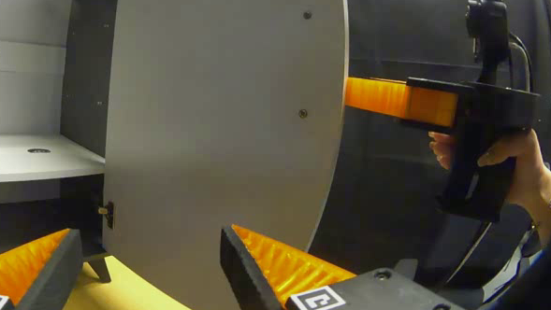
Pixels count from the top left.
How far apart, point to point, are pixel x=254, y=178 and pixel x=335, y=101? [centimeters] 11.8 centimeters
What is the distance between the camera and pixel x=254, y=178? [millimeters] 310 millimeters
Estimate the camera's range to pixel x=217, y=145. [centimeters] 32.5 centimeters
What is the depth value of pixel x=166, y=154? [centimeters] 36.3 centimeters
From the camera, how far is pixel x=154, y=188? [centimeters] 38.4 centimeters
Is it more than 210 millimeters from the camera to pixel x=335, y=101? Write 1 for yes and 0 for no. 1
